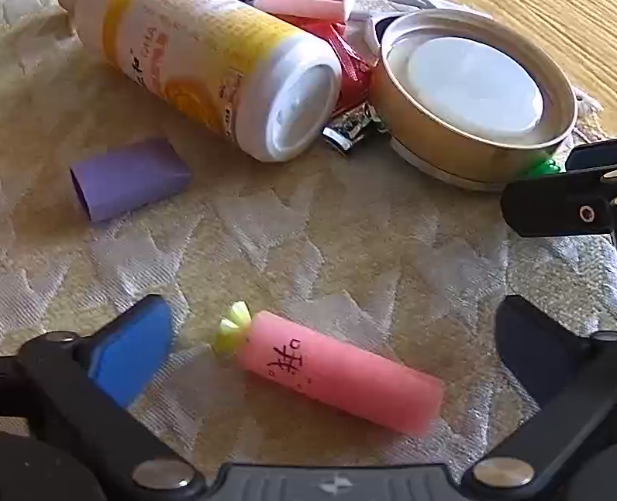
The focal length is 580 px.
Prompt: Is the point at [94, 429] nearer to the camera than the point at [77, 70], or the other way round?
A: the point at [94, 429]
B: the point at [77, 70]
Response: A: the point at [94, 429]

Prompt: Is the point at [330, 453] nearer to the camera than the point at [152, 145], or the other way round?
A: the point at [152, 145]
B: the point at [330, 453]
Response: B: the point at [330, 453]

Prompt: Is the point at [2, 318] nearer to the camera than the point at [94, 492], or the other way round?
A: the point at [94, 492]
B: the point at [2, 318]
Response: A: the point at [94, 492]

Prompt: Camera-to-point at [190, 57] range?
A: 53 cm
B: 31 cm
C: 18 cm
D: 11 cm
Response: C: 18 cm

